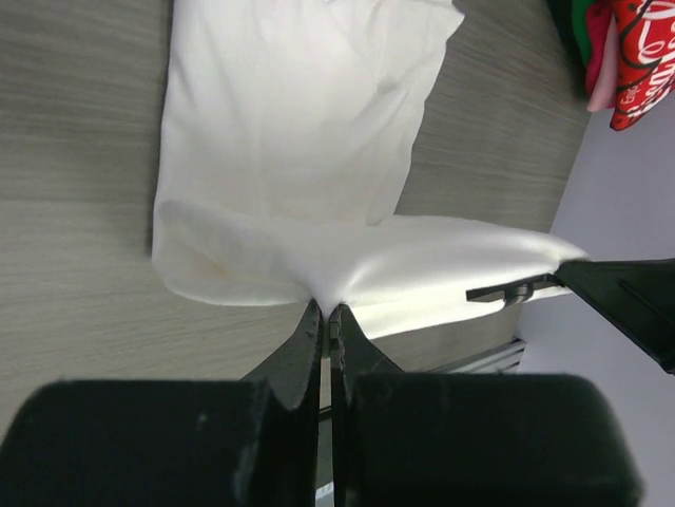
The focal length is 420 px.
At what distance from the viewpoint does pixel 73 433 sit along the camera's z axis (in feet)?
0.10

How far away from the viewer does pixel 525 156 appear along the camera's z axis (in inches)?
21.68

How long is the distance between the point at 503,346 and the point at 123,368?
63.5 cm

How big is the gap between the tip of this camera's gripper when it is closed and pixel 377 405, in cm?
11.6

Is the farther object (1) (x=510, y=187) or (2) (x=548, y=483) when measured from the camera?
(1) (x=510, y=187)

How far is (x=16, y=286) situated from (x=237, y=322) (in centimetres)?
15.7

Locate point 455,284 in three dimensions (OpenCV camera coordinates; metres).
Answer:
(0.057, 0.014, 0.201)

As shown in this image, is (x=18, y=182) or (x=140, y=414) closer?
(x=140, y=414)

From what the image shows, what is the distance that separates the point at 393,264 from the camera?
0.18 metres

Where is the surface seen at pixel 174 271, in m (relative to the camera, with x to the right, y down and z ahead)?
(-0.109, 0.011, 0.273)

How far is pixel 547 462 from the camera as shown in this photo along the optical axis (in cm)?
3.0

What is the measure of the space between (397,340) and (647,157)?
47.6 centimetres

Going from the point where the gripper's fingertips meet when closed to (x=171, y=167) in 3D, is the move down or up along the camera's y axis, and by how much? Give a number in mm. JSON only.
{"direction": "up", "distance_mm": 76}

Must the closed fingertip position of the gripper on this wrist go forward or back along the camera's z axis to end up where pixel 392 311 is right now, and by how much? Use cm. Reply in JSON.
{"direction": "forward", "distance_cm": 2.9}

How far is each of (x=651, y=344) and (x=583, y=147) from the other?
0.52 meters

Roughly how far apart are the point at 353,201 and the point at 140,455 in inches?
14.25

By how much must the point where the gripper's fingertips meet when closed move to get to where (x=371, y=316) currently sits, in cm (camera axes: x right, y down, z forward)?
(1.7, 0.6, 1.9)

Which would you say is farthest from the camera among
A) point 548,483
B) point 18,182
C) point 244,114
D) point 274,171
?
point 274,171

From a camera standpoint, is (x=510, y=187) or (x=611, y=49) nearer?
(x=611, y=49)

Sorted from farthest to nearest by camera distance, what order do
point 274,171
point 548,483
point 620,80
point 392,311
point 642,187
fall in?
point 642,187
point 620,80
point 274,171
point 392,311
point 548,483

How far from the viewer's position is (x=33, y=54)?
0.21m

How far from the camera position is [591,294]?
0.28 meters

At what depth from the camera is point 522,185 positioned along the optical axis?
0.57 meters

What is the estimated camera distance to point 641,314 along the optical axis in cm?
26.4

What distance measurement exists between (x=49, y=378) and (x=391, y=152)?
325mm

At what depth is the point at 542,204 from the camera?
63.0cm

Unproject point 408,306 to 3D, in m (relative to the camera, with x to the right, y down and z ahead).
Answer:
(0.031, 0.023, 0.186)
